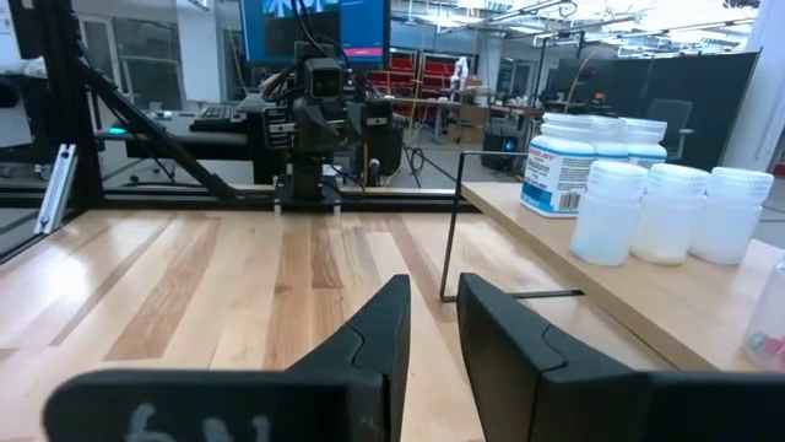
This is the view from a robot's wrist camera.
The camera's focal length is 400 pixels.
The maximum extent of the white bottle at pixel (608, 210) is roughly 0.06 m.
The distance from the camera to the translucent bottle at pixel (764, 335) is 0.17 m.
